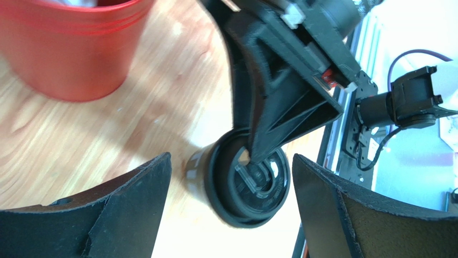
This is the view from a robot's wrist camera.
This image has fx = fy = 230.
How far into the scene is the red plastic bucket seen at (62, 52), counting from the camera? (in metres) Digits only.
0.139

